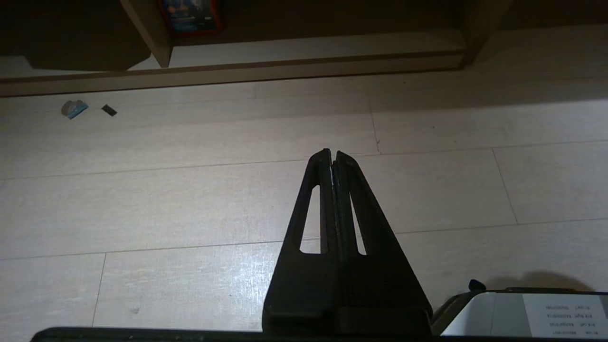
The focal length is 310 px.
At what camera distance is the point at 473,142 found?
0.77m

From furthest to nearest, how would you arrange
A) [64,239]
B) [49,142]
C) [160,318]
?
[49,142] → [64,239] → [160,318]

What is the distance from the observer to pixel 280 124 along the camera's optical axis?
80.2 cm

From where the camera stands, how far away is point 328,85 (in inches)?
33.36

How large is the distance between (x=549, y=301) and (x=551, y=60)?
775 millimetres

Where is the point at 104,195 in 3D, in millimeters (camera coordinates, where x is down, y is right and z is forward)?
(52, -478, 730)

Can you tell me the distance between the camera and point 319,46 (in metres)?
0.80

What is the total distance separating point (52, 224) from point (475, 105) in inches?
42.70

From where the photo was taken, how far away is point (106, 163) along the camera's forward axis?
2.505ft

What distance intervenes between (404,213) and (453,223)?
0.362ft

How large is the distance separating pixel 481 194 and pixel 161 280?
74.6cm

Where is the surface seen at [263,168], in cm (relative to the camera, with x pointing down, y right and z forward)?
(-1.3, -10.1, 75.3)

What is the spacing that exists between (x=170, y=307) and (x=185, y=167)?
0.32 m

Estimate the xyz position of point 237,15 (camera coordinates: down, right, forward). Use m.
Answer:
(-0.436, -0.185, 0.846)

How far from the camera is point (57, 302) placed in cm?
63.7

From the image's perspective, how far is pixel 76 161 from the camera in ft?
2.51

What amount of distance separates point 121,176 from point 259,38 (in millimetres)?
495

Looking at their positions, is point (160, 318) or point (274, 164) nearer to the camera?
point (160, 318)

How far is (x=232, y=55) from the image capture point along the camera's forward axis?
2.612 ft

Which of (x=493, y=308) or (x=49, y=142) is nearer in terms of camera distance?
(x=493, y=308)

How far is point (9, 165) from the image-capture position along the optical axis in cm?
76.3

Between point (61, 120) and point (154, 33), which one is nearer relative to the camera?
point (154, 33)

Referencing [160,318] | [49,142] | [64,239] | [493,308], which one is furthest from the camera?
[49,142]
